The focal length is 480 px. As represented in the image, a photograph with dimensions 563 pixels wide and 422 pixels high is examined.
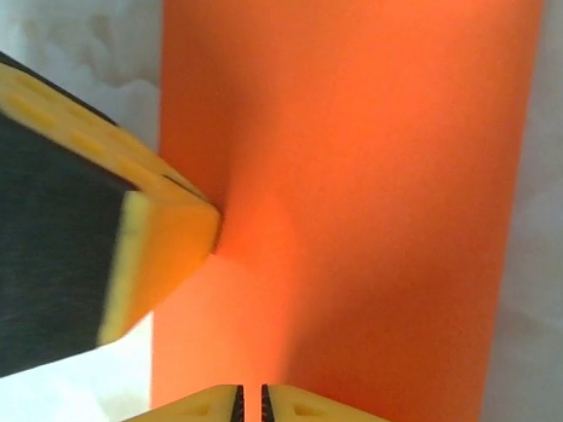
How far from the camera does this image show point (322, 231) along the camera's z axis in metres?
0.110

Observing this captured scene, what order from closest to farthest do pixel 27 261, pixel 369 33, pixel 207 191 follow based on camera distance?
1. pixel 27 261
2. pixel 369 33
3. pixel 207 191

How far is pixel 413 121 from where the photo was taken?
0.099m

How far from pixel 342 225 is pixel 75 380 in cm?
11.5

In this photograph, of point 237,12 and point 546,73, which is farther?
point 237,12

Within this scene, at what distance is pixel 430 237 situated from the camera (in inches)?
3.88

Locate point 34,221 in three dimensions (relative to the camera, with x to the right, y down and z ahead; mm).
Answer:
(-43, 2, 79)

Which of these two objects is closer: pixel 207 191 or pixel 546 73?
pixel 546 73

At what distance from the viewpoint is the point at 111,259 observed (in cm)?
8.9

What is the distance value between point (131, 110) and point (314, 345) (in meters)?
0.084

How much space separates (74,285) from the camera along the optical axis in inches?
3.44

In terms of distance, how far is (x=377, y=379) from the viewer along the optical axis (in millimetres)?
105

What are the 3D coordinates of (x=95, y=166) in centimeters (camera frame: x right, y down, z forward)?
(-3.3, -0.8, 8.4)

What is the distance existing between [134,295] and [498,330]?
72mm

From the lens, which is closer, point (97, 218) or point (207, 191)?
point (97, 218)

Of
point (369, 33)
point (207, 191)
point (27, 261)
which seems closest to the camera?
point (27, 261)

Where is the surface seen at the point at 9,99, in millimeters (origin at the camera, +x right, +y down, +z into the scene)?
(-50, -21, 85)

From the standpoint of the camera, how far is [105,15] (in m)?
0.141

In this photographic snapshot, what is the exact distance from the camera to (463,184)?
9.5 centimetres

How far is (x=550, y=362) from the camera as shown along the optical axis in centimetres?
9.0

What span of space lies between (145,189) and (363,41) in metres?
0.055

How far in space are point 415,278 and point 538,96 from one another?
0.134ft

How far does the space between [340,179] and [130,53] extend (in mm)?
75
